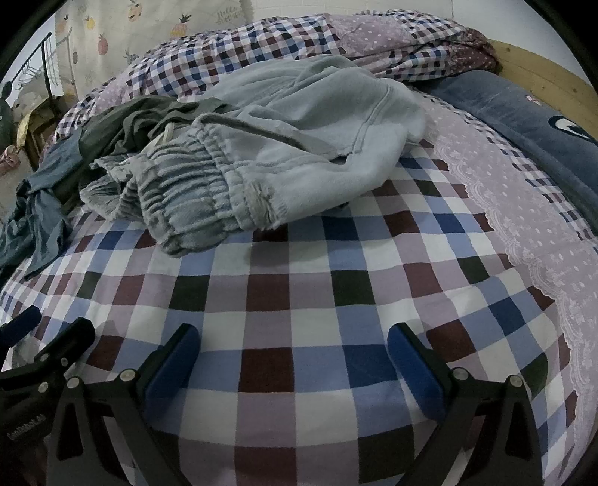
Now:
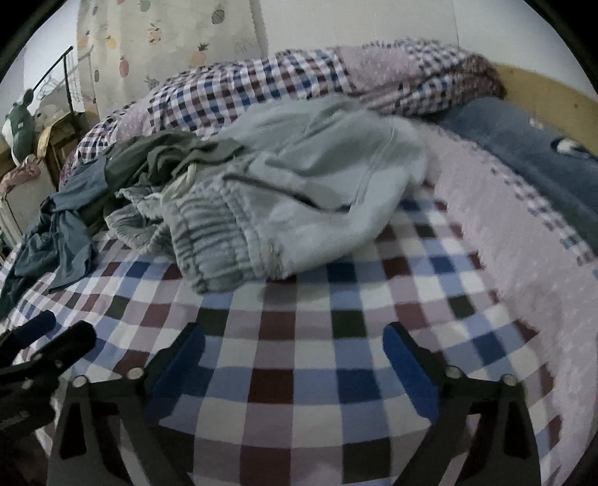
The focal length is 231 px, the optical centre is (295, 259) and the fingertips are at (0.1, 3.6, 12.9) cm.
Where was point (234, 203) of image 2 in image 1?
[213, 146]
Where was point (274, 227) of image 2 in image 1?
[261, 169]
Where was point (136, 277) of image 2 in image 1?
[108, 249]
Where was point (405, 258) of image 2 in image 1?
[410, 213]
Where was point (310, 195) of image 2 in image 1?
[302, 142]
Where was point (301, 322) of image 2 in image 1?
[296, 287]
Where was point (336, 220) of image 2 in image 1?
[334, 166]
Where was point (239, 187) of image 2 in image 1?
[220, 129]
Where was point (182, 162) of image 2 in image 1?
[160, 123]
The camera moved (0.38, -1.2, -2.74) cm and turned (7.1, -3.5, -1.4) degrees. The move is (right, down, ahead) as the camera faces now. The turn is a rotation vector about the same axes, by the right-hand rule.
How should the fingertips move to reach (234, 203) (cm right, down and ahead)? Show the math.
In image 1: (213, 146)
Lens distortion: too large to triangulate
Depth by eye ≈ 14.9 cm
Right of the camera ≈ -4.1 cm
Down from the camera ≈ -3.8 cm
From the fingertips = (right, down, depth) - fingertips = (-4.1, -3.8, 14.9) - (0.1, 3.6, 12.9) = (-4.2, -7.4, 2.0) cm
Between the fingers? no
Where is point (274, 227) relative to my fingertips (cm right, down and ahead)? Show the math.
In image 1: (261, 169)
Lens distortion: too large to triangulate
Depth by eye ≈ 14.5 cm
Right of the camera = (x - centre x) * depth / focal length = (274 - 295) * 14.5 / 231 = -1.3 cm
Down from the camera = (y - centre y) * depth / focal length = (227 - 259) * 14.5 / 231 = -2.0 cm
From the fingertips = (right, down, depth) - fingertips = (-1.3, -2.0, 14.5) - (0.1, 3.6, 12.9) = (-1.4, -5.6, 1.6) cm
Between the fingers? no
